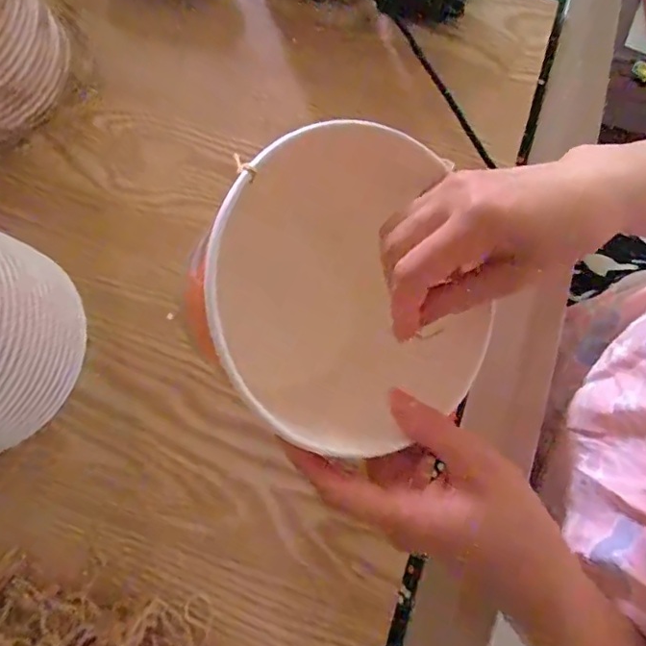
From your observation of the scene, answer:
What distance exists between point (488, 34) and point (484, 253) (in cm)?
31.5

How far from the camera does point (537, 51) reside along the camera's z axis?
0.445 metres

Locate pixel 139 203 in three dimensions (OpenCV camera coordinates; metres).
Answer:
(-0.151, -0.101, 0.452)

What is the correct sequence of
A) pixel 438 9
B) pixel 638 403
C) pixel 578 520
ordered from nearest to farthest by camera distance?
pixel 638 403 < pixel 578 520 < pixel 438 9

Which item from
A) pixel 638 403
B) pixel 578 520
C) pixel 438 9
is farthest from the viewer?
pixel 438 9

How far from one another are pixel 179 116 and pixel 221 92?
4.5 centimetres

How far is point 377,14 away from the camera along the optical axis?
449 millimetres

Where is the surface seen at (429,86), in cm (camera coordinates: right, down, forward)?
(8.9, -19.9, 43.0)

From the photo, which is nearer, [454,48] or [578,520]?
[578,520]

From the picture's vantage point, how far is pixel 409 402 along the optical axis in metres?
0.288

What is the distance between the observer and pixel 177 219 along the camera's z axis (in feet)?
1.463

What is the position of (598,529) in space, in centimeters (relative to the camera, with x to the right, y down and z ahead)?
(18.3, 13.5, 36.1)

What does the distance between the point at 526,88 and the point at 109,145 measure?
1.203 ft

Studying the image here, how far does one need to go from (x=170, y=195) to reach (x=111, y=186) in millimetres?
50

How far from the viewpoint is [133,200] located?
1.483 ft

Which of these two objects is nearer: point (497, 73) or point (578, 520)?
point (578, 520)

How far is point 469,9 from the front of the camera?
17.80 inches

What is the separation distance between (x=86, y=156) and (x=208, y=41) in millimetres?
153

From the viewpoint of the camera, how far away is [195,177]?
0.455m

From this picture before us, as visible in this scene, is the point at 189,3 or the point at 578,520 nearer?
the point at 578,520

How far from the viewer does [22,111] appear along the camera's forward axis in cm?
44.7

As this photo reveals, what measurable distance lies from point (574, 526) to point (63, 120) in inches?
20.43

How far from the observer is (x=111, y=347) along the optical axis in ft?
1.417
